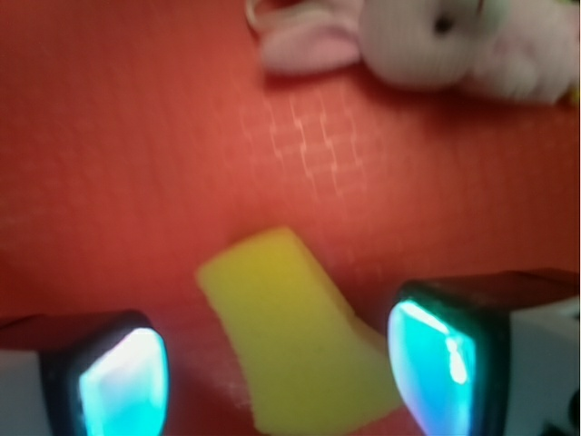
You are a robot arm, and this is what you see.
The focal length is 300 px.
<question>At what distance from the camera does pixel (61, 21) appear?</question>
<answer>Its depth is about 9.6 cm.</answer>
<question>Depth of pixel (499, 119) from the viewer?</question>
<answer>Roughly 9.6 cm.</answer>
<question>Depth of pixel (560, 222) from the viewer?</question>
<answer>Close to 9.7 cm.</answer>
<question>What's the distance to pixel (389, 92) from the camera position?</question>
<answer>Depth: 9.6 cm.</answer>
